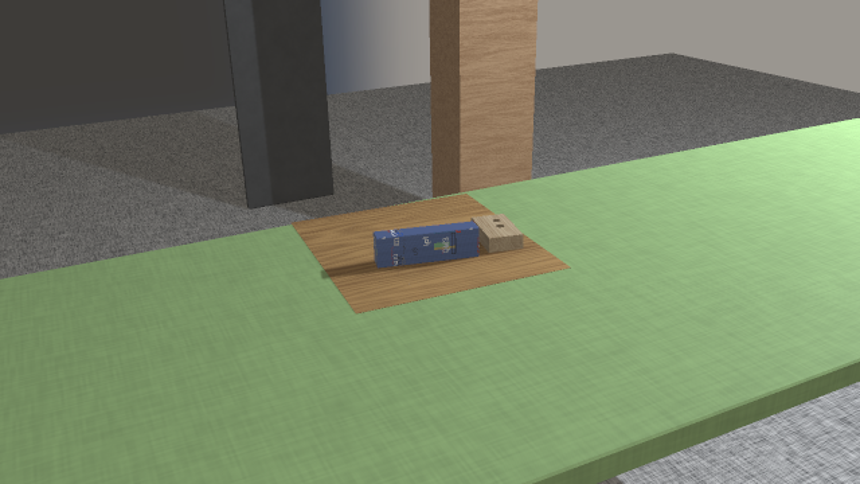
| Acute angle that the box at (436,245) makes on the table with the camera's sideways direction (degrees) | 13 |
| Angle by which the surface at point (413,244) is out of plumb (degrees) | 0 |
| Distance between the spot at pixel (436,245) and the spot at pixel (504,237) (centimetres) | 9 |
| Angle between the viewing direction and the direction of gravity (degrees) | 67 |
